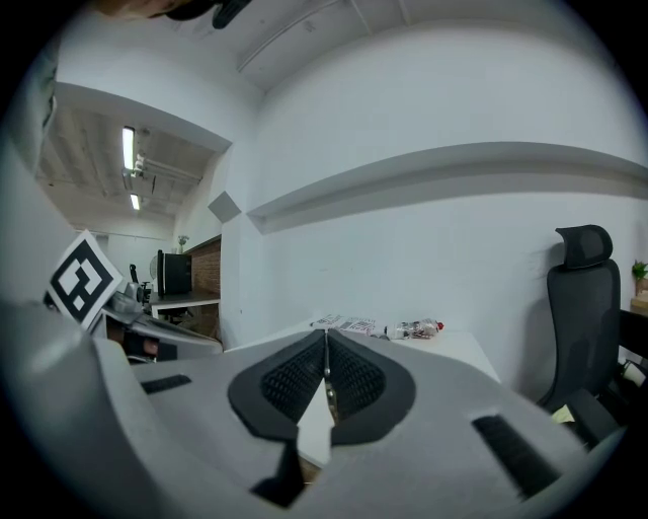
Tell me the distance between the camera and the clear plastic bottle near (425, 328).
It's 494 mm away.
